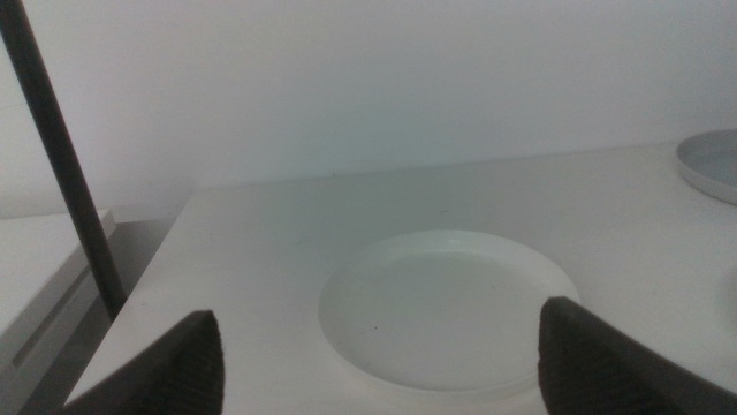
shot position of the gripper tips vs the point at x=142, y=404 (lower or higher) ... higher
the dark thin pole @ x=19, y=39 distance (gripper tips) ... 369 mm
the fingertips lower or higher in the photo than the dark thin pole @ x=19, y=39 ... lower
